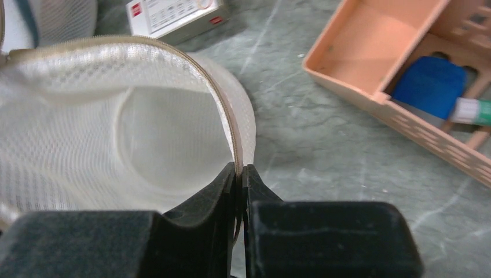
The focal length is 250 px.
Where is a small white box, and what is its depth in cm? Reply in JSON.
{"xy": [169, 20], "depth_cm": 26.8}
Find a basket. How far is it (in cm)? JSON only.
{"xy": [381, 33], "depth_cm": 22.5}
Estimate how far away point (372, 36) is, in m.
0.228
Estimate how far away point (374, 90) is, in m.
0.228
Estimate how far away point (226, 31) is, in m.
0.282
